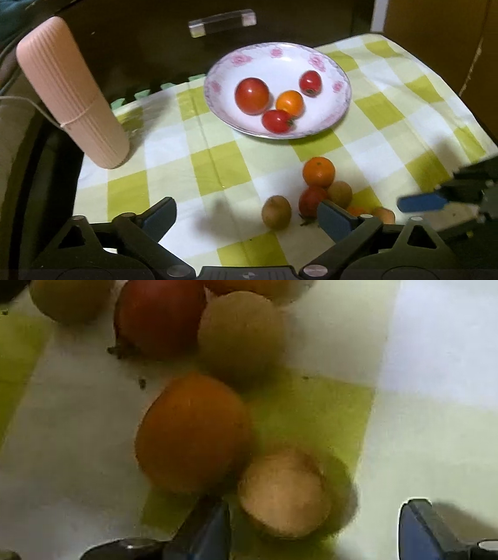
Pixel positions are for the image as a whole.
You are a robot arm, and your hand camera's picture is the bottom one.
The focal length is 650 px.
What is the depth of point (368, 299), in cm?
21.0
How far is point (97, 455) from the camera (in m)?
0.192
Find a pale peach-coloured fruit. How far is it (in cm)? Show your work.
Position in the image: (283, 492)
Edge pixels: (263, 452), (306, 537)
Apparent span = √((306 - 263)² + (537 - 452)²) = 95 px
Physical span ≈ 2.5 cm
Depth = focal length × physical span / apparent span = 650 × 2.5 / 95 = 17.1 cm
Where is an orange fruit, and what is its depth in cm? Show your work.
Position in the image: (192, 431)
Edge pixels: (158, 490), (231, 387)
Apparent span = √((231 - 158)² + (490 - 387)²) = 126 px
Physical span ≈ 3.5 cm
Depth = focal length × physical span / apparent span = 650 × 3.5 / 126 = 18.1 cm
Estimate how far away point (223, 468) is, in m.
0.172
